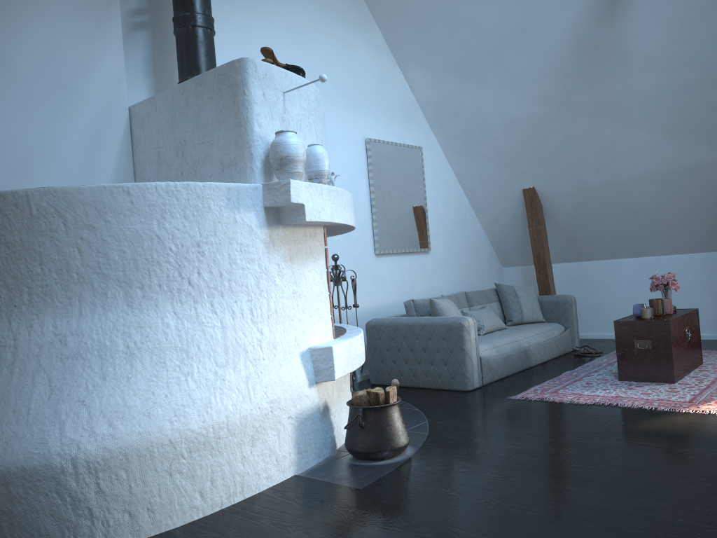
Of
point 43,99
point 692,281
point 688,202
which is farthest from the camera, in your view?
point 692,281

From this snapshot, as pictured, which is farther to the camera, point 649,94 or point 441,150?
point 441,150

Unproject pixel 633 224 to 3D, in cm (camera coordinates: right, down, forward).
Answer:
(307, -50, 694)

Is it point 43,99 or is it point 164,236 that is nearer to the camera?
point 164,236

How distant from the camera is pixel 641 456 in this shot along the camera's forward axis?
3188 millimetres

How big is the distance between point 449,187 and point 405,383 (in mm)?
2882

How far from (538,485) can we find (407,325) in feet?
8.70

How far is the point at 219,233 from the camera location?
10.6 ft

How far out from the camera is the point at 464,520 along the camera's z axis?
8.46 feet

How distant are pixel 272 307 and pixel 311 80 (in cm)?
311

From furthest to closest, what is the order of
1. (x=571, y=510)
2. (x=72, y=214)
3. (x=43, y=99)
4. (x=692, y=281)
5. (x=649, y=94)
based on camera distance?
1. (x=692, y=281)
2. (x=649, y=94)
3. (x=43, y=99)
4. (x=72, y=214)
5. (x=571, y=510)

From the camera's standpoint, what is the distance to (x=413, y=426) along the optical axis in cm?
418

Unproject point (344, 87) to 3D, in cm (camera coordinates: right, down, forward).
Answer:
(-14, -179, 614)

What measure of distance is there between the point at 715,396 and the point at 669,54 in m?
3.06

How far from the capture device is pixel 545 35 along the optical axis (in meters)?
5.88

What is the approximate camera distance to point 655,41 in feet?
18.0

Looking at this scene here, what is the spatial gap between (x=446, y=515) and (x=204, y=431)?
116cm

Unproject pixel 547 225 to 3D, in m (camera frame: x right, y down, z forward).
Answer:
(2.29, -0.52, 7.50)

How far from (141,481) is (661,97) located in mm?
5498

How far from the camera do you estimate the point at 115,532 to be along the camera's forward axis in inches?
103

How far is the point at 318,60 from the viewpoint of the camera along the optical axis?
232 inches

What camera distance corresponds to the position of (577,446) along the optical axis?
344 centimetres

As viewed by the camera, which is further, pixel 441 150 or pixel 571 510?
pixel 441 150
